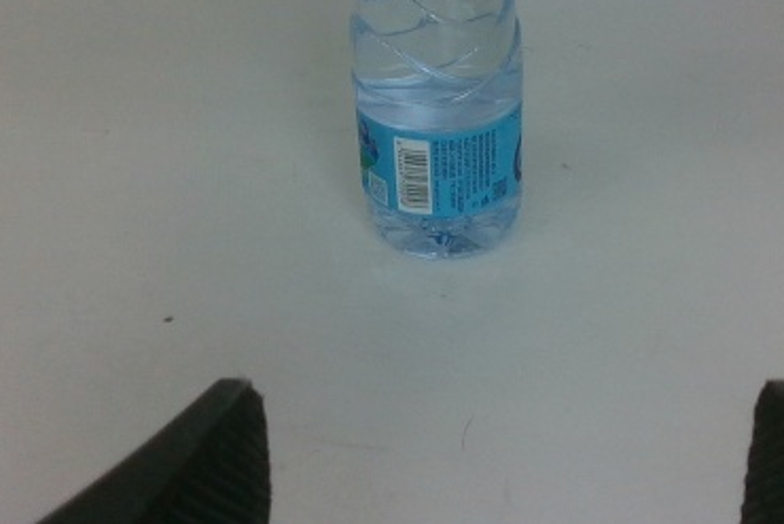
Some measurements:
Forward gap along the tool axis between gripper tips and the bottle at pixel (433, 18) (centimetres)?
23 centimetres
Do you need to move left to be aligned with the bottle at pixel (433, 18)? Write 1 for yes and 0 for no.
1
